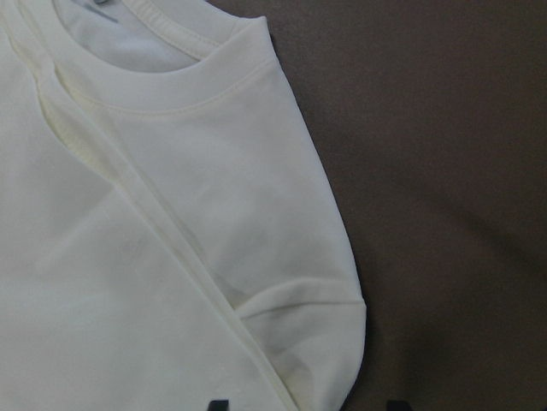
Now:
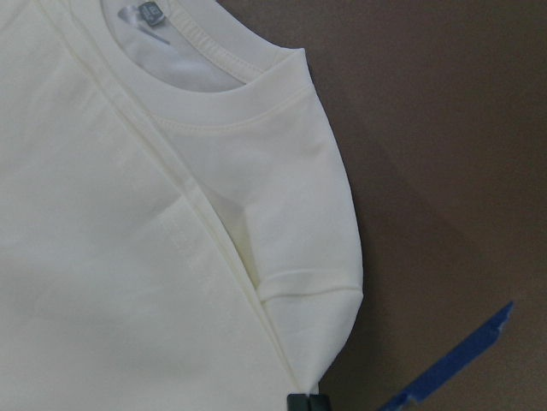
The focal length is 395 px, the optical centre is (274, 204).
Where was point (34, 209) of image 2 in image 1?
out of view
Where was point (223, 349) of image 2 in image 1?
out of view
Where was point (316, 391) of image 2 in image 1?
out of view
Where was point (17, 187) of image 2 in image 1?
out of view
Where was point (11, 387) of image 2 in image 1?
out of view
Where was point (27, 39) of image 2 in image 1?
out of view
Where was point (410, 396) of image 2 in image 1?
out of view
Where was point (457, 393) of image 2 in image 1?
out of view
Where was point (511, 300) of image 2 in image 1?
out of view
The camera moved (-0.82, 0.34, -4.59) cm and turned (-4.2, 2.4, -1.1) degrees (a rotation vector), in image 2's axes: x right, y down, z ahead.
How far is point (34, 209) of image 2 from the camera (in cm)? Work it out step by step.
Same point in image 1: out of view, so can't triangulate
Estimated depth ≈ 24.5 cm
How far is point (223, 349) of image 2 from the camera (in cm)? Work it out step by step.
Same point in image 1: out of view, so can't triangulate
Estimated depth ≈ 24.6 cm
